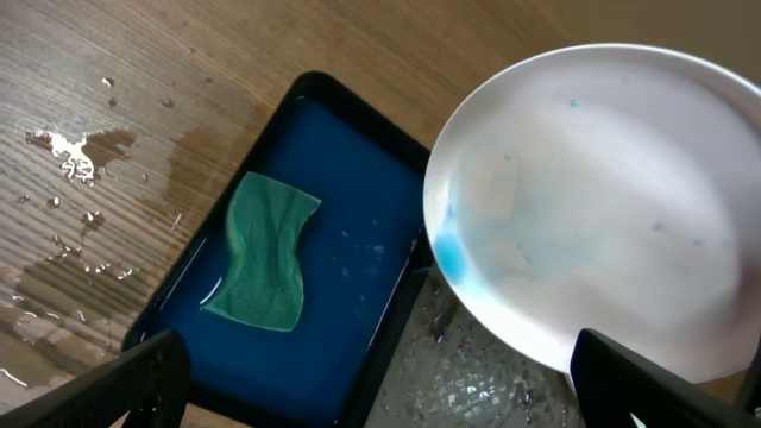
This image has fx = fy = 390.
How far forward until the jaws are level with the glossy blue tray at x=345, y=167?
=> Approx. 279 millimetres.
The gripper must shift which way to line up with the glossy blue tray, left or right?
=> Left.
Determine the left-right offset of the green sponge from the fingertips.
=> Left 92 millimetres.
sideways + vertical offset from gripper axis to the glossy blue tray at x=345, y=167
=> Left 34 millimetres, then down 49 millimetres.
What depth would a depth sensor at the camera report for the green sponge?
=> Approx. 299 millimetres.
